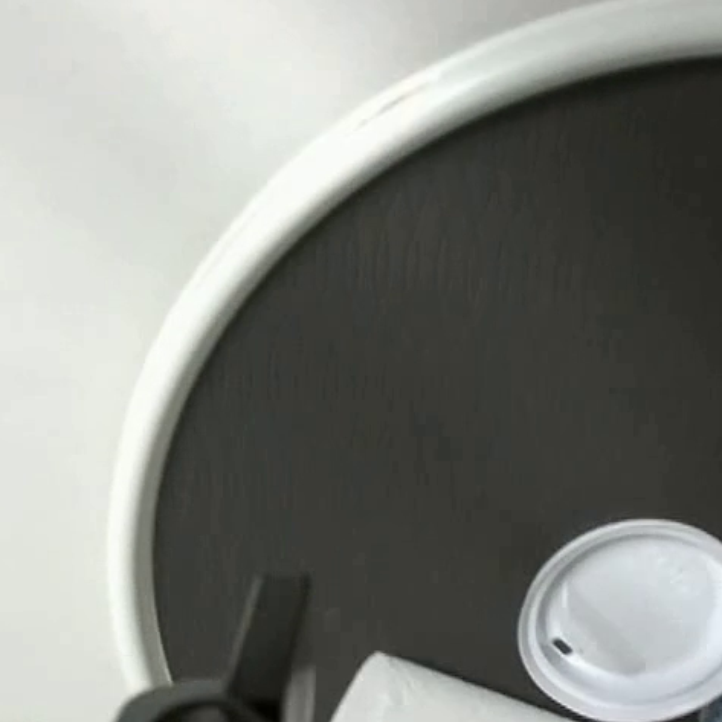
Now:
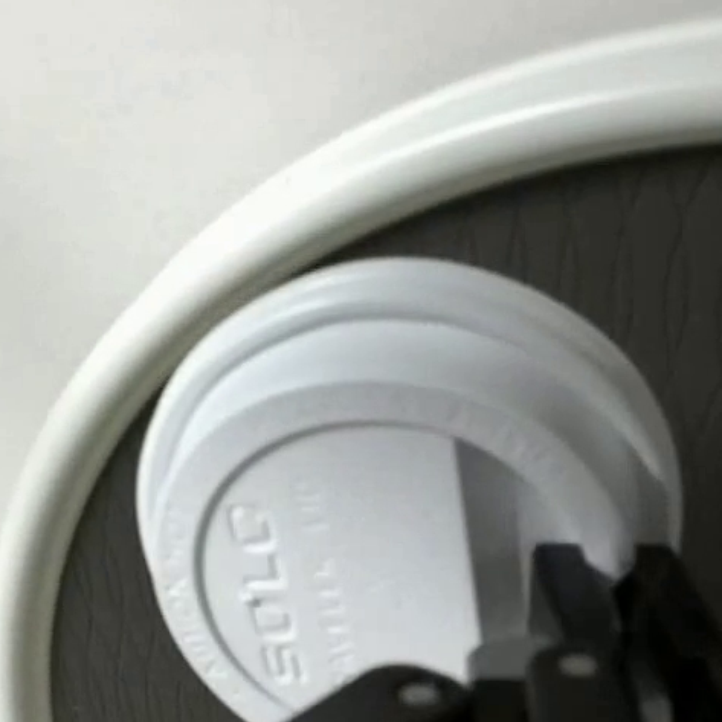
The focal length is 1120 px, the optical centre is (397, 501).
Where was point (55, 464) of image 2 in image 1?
[214, 299]
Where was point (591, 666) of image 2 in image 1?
on the gripper
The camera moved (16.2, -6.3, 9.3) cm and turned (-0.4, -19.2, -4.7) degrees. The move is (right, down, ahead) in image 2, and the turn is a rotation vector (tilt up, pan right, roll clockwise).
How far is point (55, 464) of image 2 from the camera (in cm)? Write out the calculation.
Same point in image 1: (214, 299)
Lens distortion: small
With the camera's turn undone = (214, 299) rotated by (0.4, 19.2, 4.7) degrees = (610, 291)
Shift in x = 610 - 55 = 555 px
Pixels from centre = 610 - 397 = 213 px
Depth = (focal length * move right - pixels from centre * move ahead) / shift = (1120 * 16.2 - 213 * 9.3) / 555 = (18144 - 1980.9) / 555 = 16163.1 / 555 = 29.1 cm
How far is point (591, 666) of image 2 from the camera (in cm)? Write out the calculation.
Same point in image 1: it moves with the camera, so can't triangulate
Estimated depth ~ 12.7 cm
